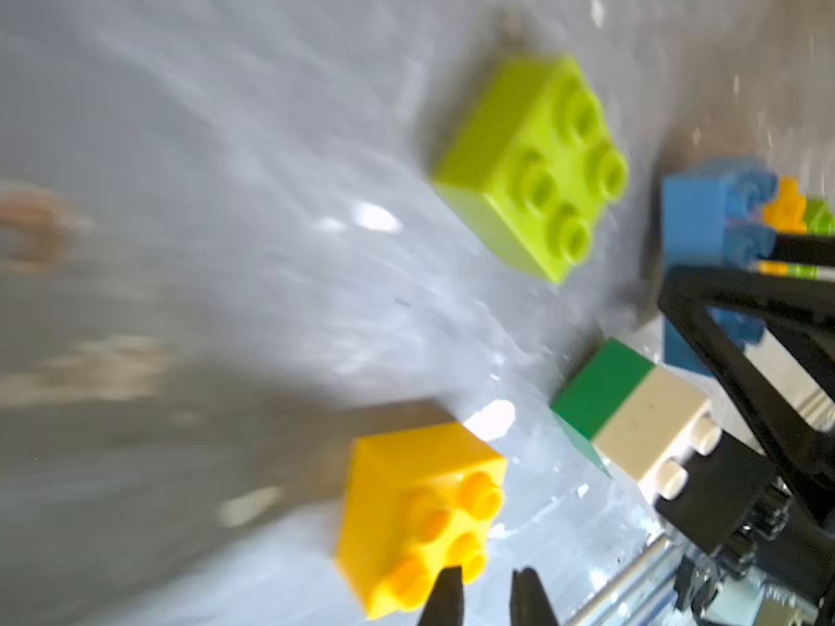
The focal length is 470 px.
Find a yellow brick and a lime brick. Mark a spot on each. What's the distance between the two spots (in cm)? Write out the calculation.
Yellow brick: pixel (424, 477), depth ≈ 9.9 cm
Lime brick: pixel (530, 172), depth ≈ 8.8 cm
Difference in the image plane ≈ 6.1 cm
Depth difference = 9.9 − 8.8 = 1.1 cm
Distance = √(difference in the image plane² + depth difference²) = √(6.1² + 1.1²) = 6.2 cm
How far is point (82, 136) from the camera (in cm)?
6.1
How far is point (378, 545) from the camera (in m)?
0.100
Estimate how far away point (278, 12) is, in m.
0.071
